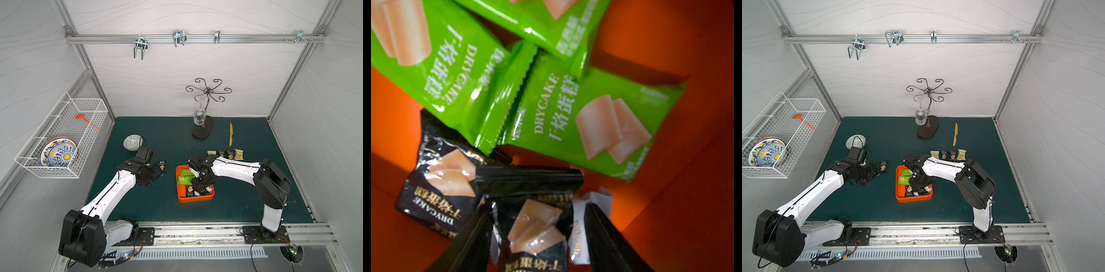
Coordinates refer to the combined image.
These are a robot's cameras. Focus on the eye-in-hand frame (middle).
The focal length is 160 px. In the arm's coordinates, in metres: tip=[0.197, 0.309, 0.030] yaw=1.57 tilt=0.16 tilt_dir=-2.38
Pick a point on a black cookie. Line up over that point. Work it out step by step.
Black cookie: pixel (534, 232)
Going straight down, the gripper lands at: (531, 217)
Gap right in the picture ≈ 0.003 m
Gap up in the picture ≈ 0.008 m (measured in the arm's xy plane; from this camera angle, the point appears below the landing spot)
Picture right, in the arm's axes = (cos(yaw), sin(yaw)) = (cos(1.57), sin(1.57)) = (0.001, 1.000)
Picture up, in the arm's axes = (-sin(yaw), cos(yaw)) = (-1.000, 0.001)
Move = gap right × picture right + gap up × picture up = 0.003 × (0.001, 1.000) + 0.008 × (-1.000, 0.001) = (-0.008, 0.003) m
New position = tip + move = (0.197, 0.309) + (-0.008, 0.003) = (0.189, 0.312) m
Length of the move = √((-0.008)² + 0.003²) = 0.009 m
Lined up before moving (within 0.02 m)? 0.009 < 0.02, so yes
